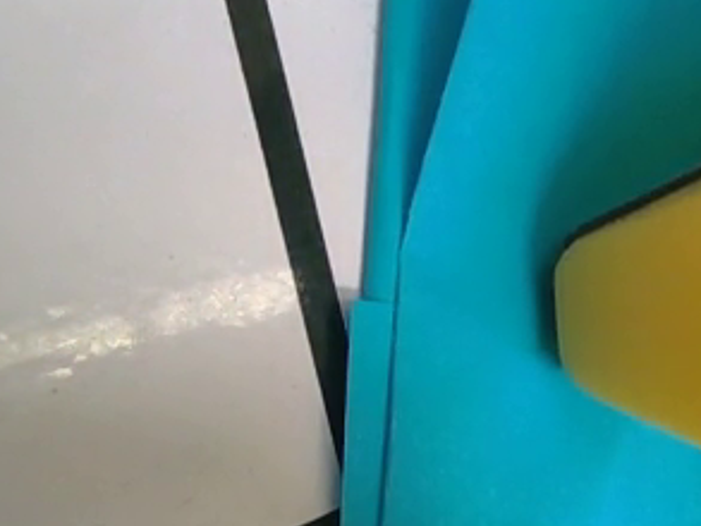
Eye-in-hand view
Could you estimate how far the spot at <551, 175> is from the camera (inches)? About 4.0 in.
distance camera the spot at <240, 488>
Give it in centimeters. The depth is 8.1 cm.
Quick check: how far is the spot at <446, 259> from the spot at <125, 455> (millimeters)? They're about 35 mm apart.
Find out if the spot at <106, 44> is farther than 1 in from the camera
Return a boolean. true
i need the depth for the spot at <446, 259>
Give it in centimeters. The spot at <446, 259> sits about 9.3 cm away.
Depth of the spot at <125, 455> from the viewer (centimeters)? Its depth is about 7.7 cm.
